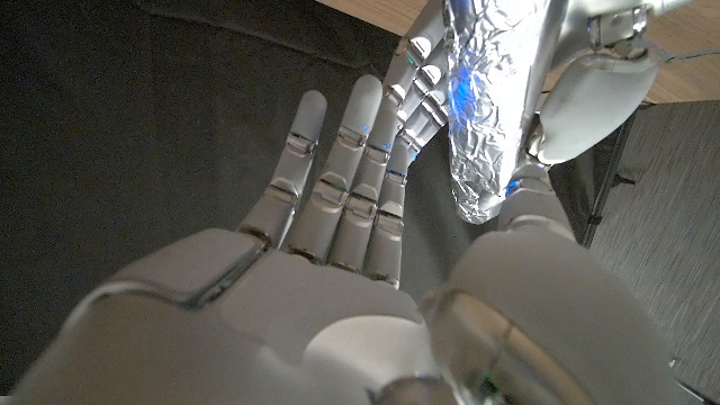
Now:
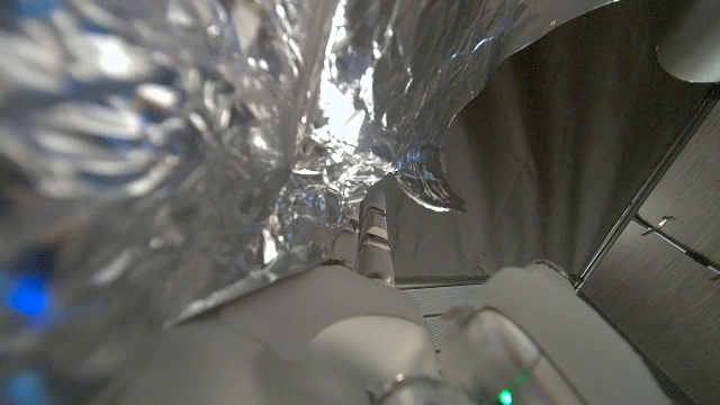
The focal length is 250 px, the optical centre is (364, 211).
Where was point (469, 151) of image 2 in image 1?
[427, 253]
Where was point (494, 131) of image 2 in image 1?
[444, 238]
